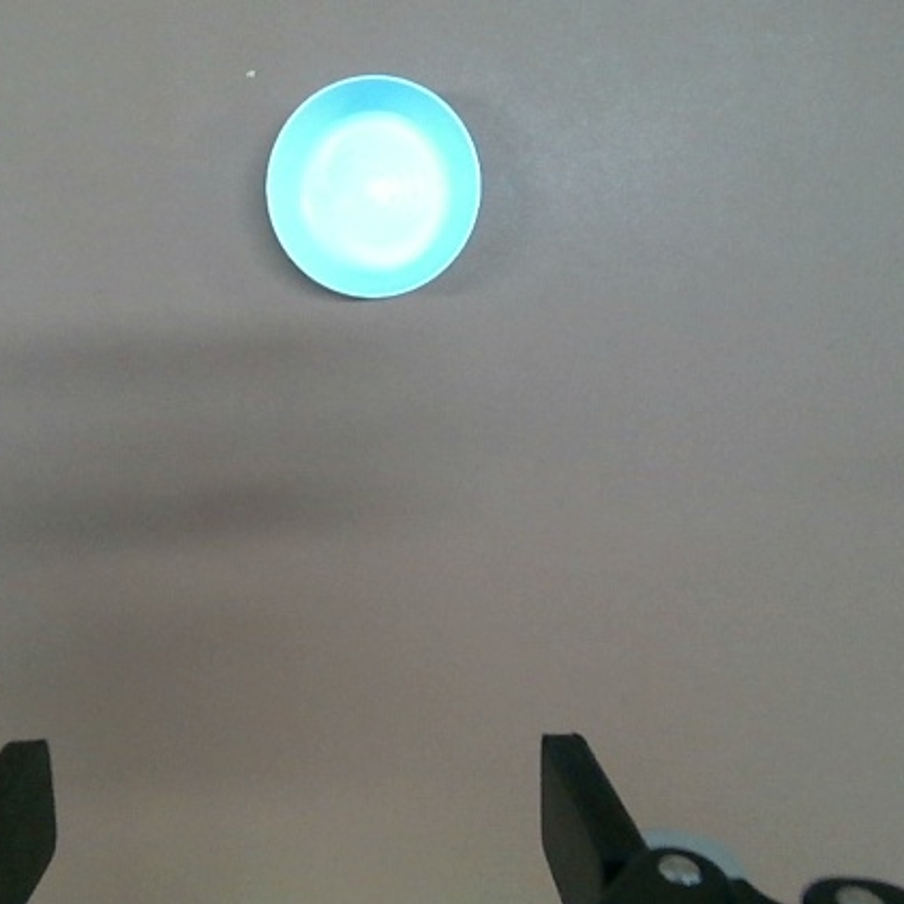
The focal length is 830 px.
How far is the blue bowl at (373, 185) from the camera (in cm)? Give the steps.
Real size ≈ 12.5 cm
Opposite edges: (373, 76), (373, 298)
Apparent size = 298 − 76 = 222 px
Depth = focal length × real size ÷ apparent size = 830 × 12.5 ÷ 222 = 46.7 cm
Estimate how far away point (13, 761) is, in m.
0.14
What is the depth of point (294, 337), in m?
0.52
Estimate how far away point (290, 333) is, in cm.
52.1
